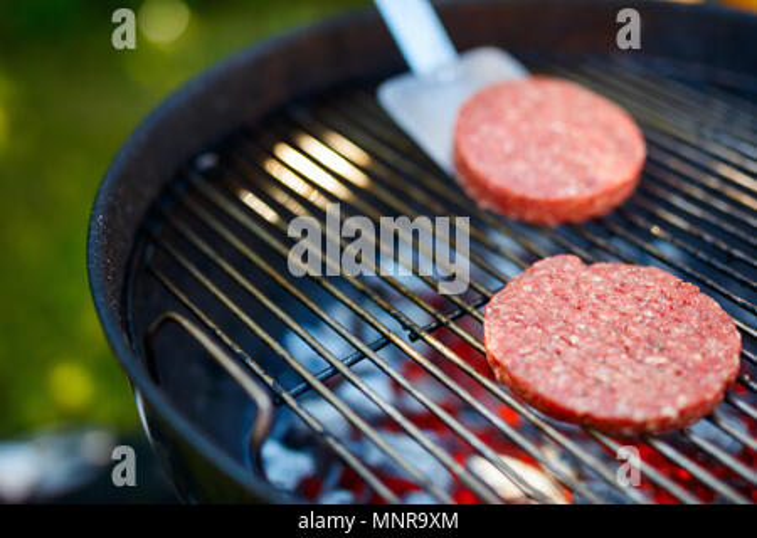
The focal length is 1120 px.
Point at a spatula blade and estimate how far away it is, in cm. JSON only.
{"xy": [443, 98], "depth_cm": 60.3}
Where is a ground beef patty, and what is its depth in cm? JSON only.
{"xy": [609, 343], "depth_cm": 46.2}
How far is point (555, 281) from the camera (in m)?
0.49
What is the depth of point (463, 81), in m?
0.61
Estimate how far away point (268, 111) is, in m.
0.62
